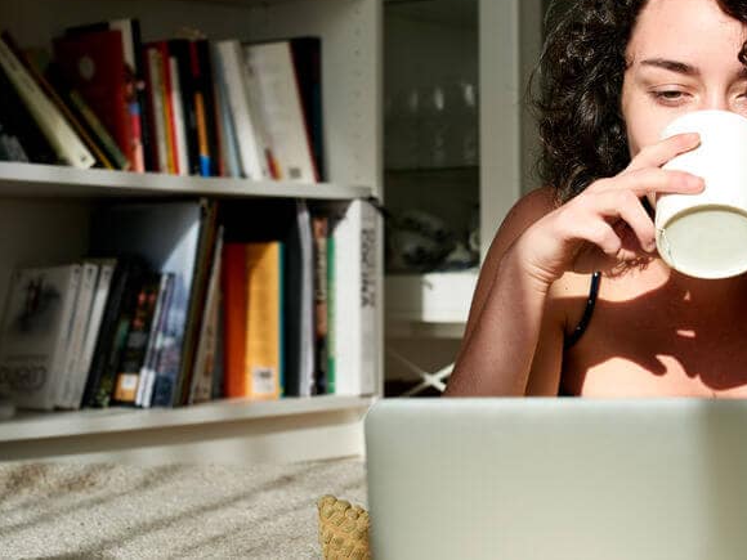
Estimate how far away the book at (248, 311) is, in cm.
235.2
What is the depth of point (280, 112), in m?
2.428
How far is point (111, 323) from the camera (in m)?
2.127
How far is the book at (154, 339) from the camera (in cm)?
215.2
